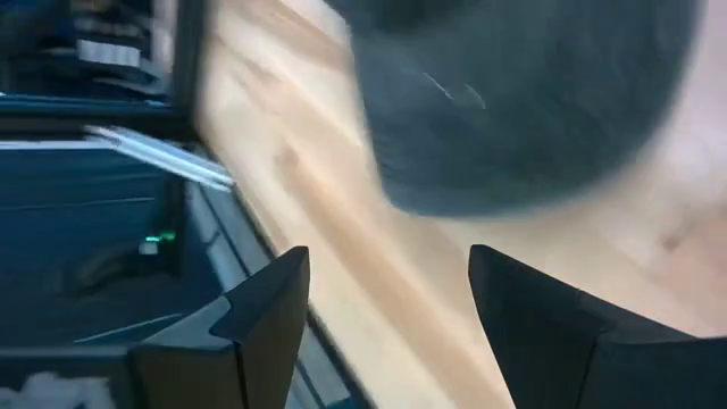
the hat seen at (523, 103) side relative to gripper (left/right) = Right.
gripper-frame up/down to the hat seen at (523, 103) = Up 42 millimeters.
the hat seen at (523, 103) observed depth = 149 millimeters.
